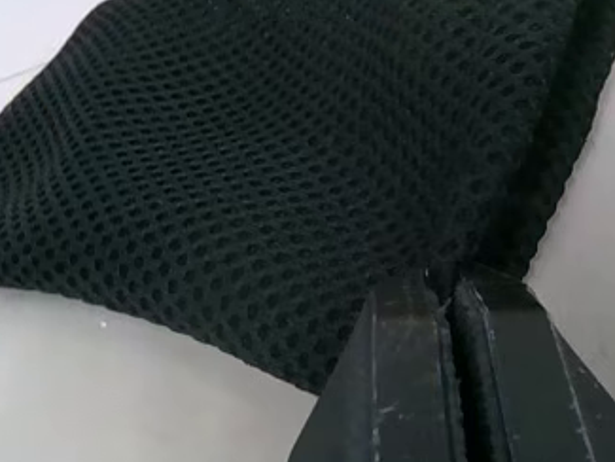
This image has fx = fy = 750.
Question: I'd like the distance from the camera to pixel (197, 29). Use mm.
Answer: ~182 millimetres

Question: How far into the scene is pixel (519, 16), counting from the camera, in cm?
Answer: ~12.3 centimetres

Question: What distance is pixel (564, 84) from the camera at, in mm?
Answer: ~124 millimetres

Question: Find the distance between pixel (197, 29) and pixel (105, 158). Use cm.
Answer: ~4.2 centimetres

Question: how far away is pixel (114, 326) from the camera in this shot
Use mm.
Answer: ~136 millimetres

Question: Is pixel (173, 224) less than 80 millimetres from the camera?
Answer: nope

